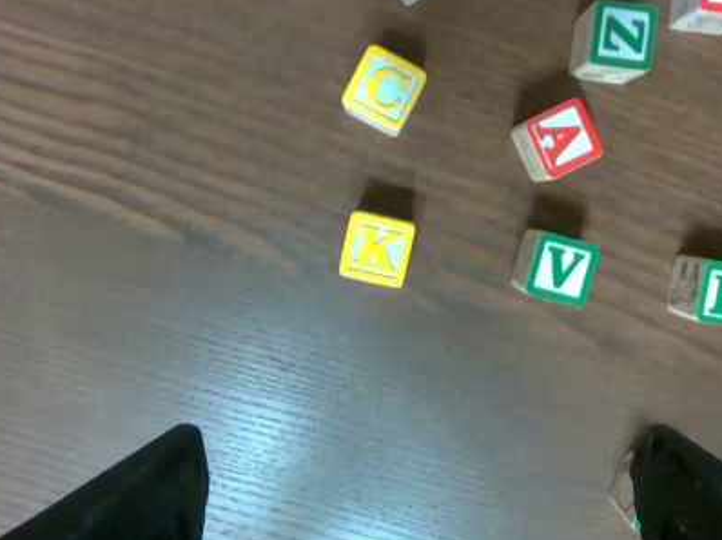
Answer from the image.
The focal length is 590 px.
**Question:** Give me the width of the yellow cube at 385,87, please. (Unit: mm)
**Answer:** around 30 millimetres

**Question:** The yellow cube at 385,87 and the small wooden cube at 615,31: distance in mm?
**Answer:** around 109 millimetres

